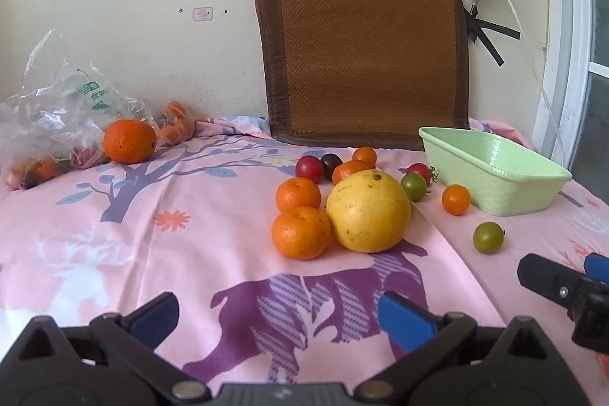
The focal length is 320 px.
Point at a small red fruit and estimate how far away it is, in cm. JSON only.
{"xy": [308, 167], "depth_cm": 32.0}
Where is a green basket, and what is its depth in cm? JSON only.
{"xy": [507, 179], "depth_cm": 24.2}
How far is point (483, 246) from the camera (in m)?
0.22
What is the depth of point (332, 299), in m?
0.19
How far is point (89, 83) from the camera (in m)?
0.39
